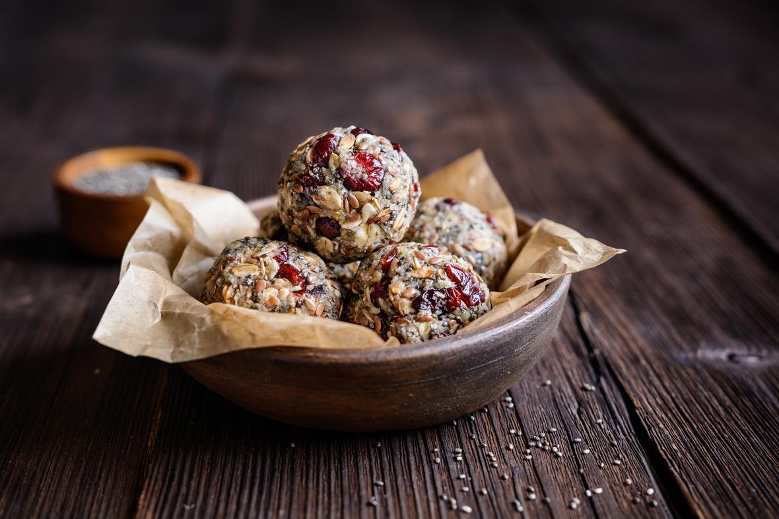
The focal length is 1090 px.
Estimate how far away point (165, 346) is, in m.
0.323
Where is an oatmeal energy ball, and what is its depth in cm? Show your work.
Location: (416, 293)
Endpoints: (352, 291), (488, 294)
Size in pixels = √((488 − 352)² + (294 − 291)²) = 136 px
True size ≈ 4.1 cm
Distance from the camera = focal length × true size ÷ size in pixels = 1090 × 4.1 ÷ 136 = 32.9 cm
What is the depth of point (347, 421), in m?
0.321
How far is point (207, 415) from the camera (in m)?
0.350
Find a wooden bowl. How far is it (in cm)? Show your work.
Location: (388, 372)
Endpoints: (195, 378), (544, 350)
Size in pixels = √((544 − 195)² + (378 − 350)²) = 350 px
True size ≈ 10.1 cm
Distance from the camera = focal length × true size ÷ size in pixels = 1090 × 10.1 ÷ 350 = 31.5 cm
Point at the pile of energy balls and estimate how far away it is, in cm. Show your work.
Location: (362, 245)
Endpoints: (232, 243), (505, 262)
Size in pixels = √((505 − 232)² + (262 − 243)²) = 274 px
True size ≈ 8.5 cm
Distance from the camera = focal length × true size ÷ size in pixels = 1090 × 8.5 ÷ 274 = 33.8 cm
